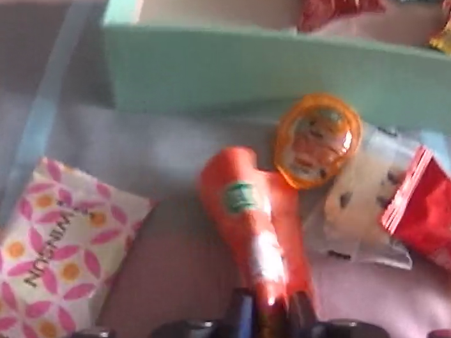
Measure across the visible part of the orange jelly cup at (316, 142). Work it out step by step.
Actual span ≈ 3.8 cm
Edge pixels: (286, 112), (342, 168)
Span in pixels = √((342 - 286)² + (168 - 112)²) = 79 px
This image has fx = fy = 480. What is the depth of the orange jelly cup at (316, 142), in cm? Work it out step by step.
Distance = focal length × actual span / span in pixels = 480 × 3.8 / 79 = 23.1 cm
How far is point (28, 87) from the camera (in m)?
0.231
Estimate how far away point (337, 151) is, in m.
0.214
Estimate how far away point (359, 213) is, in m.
0.201
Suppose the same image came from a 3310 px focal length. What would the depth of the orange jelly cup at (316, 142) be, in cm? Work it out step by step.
Distance = focal length × actual span / span in pixels = 3310 × 3.8 / 79 = 159.2 cm
